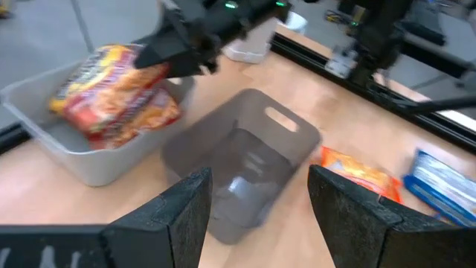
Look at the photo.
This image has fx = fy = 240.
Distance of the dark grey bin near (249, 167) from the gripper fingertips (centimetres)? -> That's about 26.7 centimeters.
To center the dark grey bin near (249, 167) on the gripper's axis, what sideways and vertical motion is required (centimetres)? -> Shift 0.4 centimeters right and 11.8 centimeters down.
